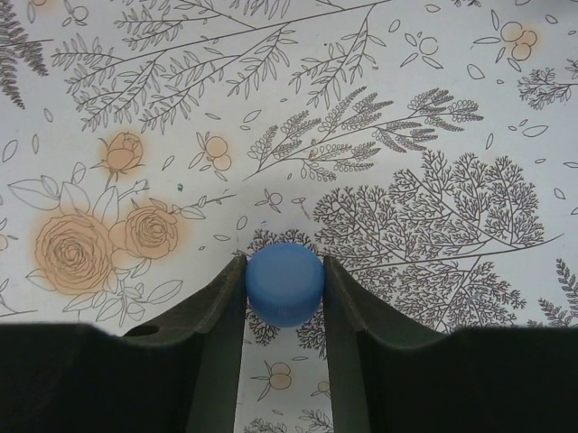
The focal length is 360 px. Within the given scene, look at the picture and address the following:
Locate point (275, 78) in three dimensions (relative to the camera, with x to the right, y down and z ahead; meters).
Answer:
(-0.006, -0.064, 0.161)

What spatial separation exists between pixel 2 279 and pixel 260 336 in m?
0.134

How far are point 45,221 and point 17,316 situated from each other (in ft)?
0.173

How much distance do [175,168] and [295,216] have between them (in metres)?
0.061

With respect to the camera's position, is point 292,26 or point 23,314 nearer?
point 292,26

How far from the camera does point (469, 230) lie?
0.550ft

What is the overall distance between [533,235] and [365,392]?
14.7cm

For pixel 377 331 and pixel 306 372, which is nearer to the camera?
pixel 377 331

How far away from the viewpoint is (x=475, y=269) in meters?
0.170

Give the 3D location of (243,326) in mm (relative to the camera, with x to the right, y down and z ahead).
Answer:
(-16, 37, 124)

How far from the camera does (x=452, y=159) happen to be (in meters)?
0.163

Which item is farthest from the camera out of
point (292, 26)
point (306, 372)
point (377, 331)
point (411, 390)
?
point (306, 372)

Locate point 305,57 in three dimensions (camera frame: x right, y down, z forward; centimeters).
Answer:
(0.7, -7.4, 15.9)

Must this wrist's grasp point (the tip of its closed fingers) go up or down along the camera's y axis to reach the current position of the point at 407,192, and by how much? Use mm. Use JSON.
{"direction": "up", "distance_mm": 32}

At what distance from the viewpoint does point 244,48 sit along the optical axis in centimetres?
16.0

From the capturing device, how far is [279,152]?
16.5 cm

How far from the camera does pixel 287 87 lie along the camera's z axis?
0.161 metres

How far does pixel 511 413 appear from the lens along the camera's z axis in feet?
0.097

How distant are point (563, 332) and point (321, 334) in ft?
0.491

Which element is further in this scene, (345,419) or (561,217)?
(561,217)

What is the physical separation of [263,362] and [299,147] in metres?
0.108

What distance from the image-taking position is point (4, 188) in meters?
0.171

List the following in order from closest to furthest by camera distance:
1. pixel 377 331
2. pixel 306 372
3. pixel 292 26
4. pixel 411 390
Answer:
pixel 411 390 → pixel 377 331 → pixel 292 26 → pixel 306 372

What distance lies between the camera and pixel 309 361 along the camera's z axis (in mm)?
178

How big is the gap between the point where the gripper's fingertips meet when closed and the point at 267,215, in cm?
3.1

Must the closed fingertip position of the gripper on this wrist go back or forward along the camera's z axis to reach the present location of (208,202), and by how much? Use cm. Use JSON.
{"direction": "forward", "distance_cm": 2.0}

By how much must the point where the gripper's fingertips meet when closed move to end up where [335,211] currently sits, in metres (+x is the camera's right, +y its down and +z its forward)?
(0.023, -0.023, 0.019)
